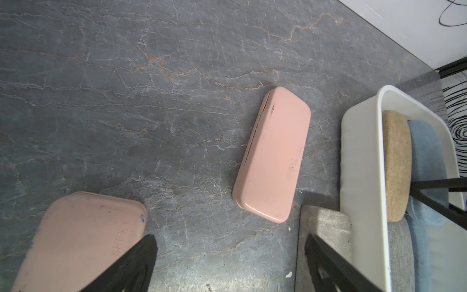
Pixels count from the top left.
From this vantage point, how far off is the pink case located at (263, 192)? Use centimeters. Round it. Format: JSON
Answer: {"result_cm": 19}
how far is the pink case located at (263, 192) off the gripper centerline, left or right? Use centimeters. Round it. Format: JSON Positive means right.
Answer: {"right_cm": 4}
